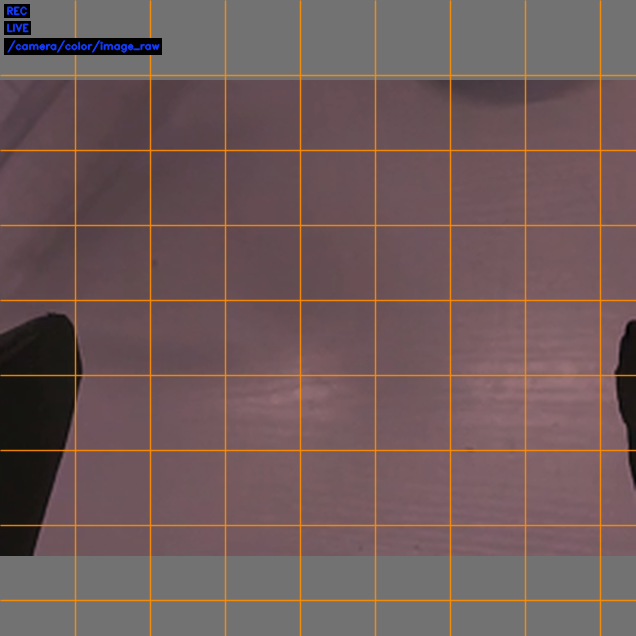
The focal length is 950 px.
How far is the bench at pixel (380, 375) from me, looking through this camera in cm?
approx. 39.6 centimeters
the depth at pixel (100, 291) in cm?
approx. 48.2 centimeters
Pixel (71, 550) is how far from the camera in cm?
approx. 45.7 centimeters
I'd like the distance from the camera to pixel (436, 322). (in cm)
approx. 38.8 centimeters
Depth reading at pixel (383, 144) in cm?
approx. 41.8 centimeters
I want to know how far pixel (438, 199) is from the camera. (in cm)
approx. 39.8 centimeters
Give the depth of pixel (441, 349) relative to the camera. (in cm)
approx. 38.4 centimeters
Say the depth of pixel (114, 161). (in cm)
approx. 49.7 centimeters
